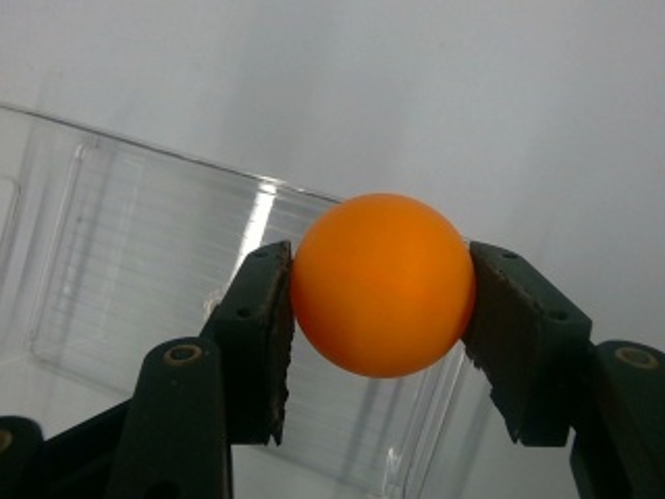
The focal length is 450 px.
The distance of the bin at (x=57, y=240) from point (x=605, y=36) is about 0.343 m.
The estimated distance from point (x=48, y=57) to point (x=86, y=337) is 0.184 m.
The range from the camera to point (x=605, y=36) is 0.228 m.
Point (x=331, y=113) and point (x=169, y=67) are 0.107 m apart.
The 3D distance between point (x=618, y=40) and point (x=127, y=219) comes to 0.294 m.
The camera is separated from the bin at (x=57, y=240) by 0.293 m.
